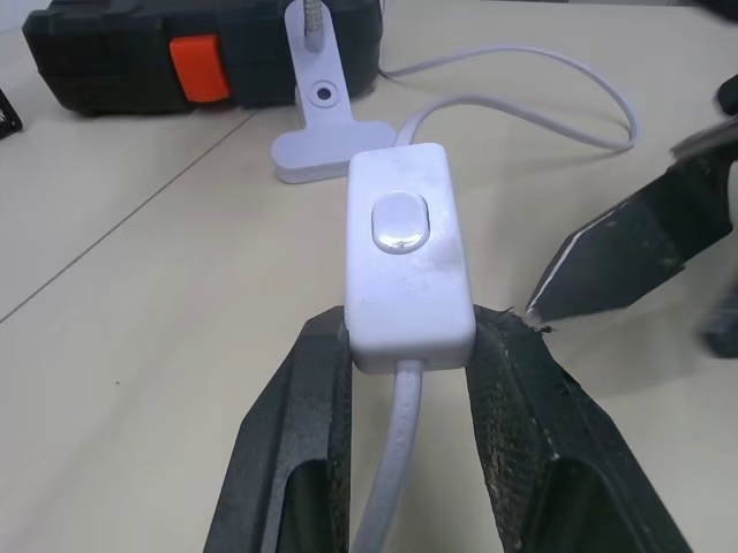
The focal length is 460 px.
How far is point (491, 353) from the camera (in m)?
0.07
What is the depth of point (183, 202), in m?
0.26
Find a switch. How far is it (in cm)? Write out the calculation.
Location: (404, 249)
Endpoints: (371, 222), (429, 222)
Apparent span = 429 - 371 = 58 px
Physical span: about 1.1 cm
Depth = focal length * physical span / apparent span = 460 * 1.1 / 58 = 8.7 cm
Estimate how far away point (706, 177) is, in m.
0.14
